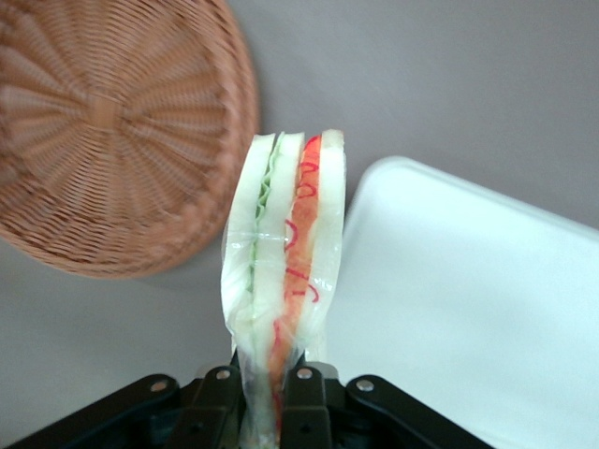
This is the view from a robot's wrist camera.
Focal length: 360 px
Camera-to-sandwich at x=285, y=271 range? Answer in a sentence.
The estimated depth of the sandwich at x=285, y=271 from the camera is 133 mm.

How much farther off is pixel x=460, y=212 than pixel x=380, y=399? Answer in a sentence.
Behind pixel x=380, y=399, at a greater camera distance, sits pixel x=460, y=212, by 242 mm.

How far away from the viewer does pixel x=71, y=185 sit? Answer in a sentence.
Pixel x=71, y=185 sits 356 mm from the camera.

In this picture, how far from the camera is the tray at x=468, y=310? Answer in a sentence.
Seen from the camera, the tray at x=468, y=310 lies at a depth of 369 mm.

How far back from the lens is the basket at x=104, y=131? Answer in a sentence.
The basket at x=104, y=131 lies at roughly 340 mm from the camera.

